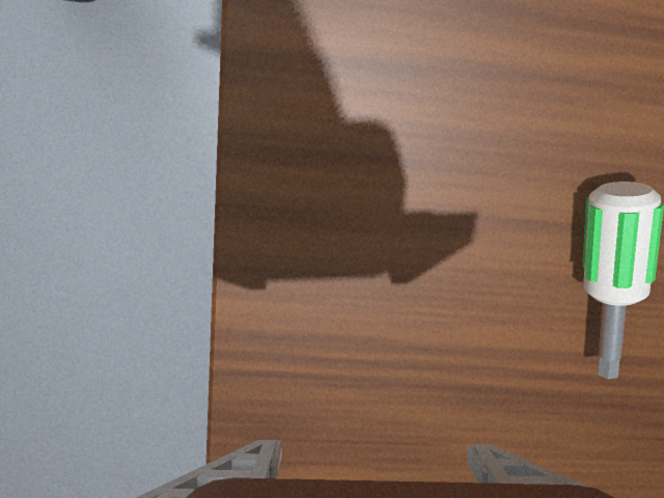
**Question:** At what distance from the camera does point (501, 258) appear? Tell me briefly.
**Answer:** Somewhere near 22.1 cm.

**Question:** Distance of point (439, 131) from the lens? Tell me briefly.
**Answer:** Somewhere near 19.8 cm.

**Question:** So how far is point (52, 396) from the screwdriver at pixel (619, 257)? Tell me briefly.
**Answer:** Around 100.0 cm.

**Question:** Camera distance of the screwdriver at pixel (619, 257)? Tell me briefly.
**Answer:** Its depth is about 19.7 cm.

